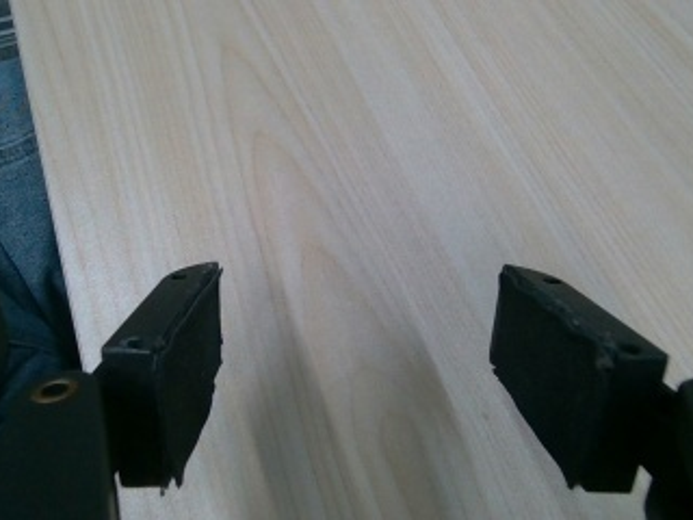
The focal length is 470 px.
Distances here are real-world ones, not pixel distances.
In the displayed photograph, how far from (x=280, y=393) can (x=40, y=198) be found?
0.699ft

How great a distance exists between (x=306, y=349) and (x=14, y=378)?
19.0 centimetres

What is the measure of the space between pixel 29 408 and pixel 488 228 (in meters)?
0.125

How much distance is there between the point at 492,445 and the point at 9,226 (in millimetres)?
263

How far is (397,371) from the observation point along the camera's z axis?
12.8 centimetres

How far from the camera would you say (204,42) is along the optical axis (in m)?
0.167

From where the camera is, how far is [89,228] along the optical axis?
5.38 inches

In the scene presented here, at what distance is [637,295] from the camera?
14.1 cm

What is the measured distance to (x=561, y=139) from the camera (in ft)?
0.526

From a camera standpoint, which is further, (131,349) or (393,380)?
(393,380)

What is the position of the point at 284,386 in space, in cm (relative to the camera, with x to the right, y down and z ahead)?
(-1.7, 3.4, 12.4)

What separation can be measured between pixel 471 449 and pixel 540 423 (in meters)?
0.043

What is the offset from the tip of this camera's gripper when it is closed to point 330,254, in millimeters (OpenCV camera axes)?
(-5, -8, 27)

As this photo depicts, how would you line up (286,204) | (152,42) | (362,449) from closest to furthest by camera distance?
(362,449), (286,204), (152,42)

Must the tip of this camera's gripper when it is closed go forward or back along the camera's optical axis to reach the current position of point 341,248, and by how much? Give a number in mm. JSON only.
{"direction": "forward", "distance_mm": 28}

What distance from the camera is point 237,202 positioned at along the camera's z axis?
14.3cm

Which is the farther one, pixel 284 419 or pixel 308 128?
pixel 308 128

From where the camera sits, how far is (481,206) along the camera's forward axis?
0.149 m

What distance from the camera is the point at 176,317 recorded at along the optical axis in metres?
0.074

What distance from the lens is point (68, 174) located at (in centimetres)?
14.3

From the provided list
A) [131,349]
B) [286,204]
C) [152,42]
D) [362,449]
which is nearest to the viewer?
[131,349]

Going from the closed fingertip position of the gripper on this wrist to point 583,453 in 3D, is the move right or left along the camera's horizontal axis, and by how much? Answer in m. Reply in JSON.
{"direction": "right", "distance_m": 0.035}

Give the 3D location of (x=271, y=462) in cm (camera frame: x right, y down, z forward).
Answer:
(-1.9, 5.1, 11.7)

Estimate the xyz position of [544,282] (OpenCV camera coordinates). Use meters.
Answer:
(0.036, 0.004, 0.089)

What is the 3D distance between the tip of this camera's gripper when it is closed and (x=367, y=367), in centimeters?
2.7

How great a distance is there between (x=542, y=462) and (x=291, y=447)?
63mm
